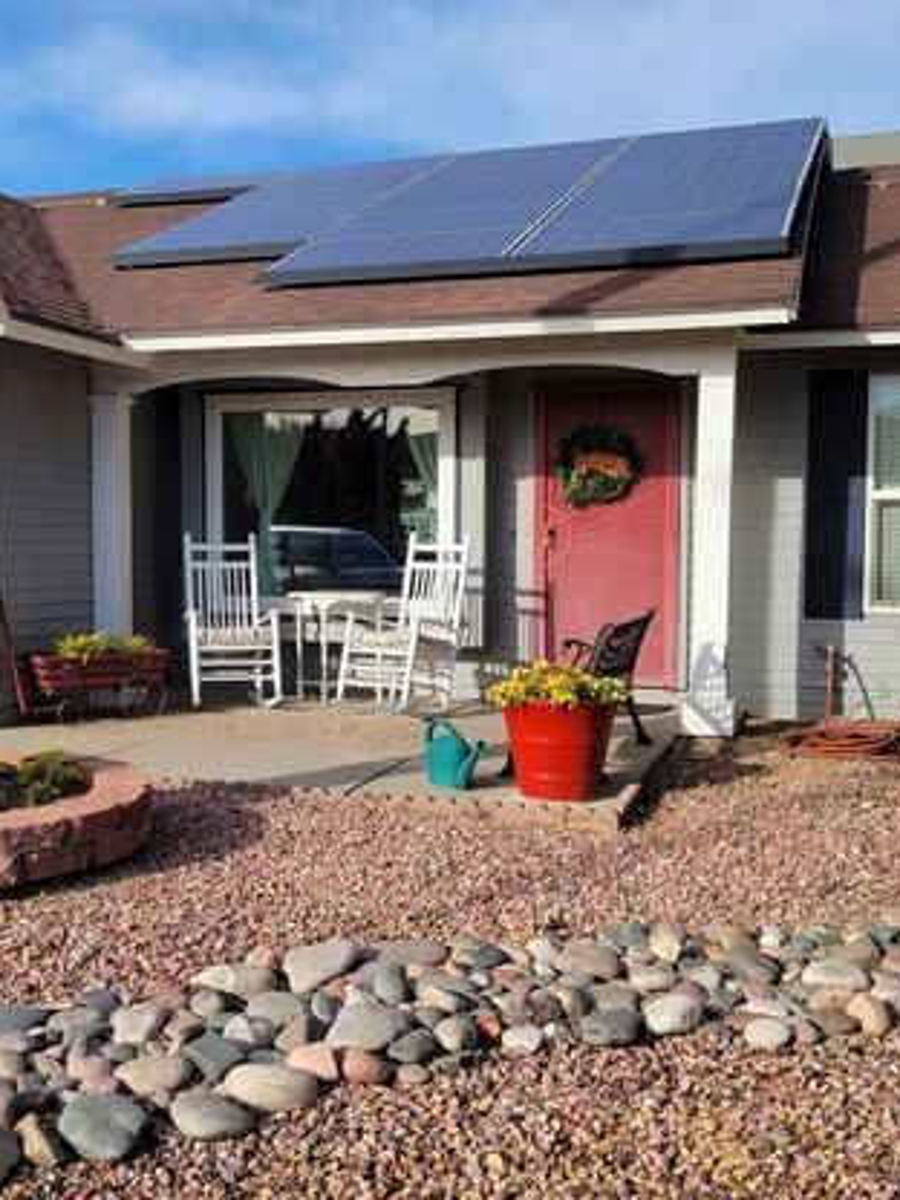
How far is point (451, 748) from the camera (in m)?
6.36
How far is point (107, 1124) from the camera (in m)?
3.12
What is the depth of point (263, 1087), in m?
3.32
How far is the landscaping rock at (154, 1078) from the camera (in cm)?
341.2
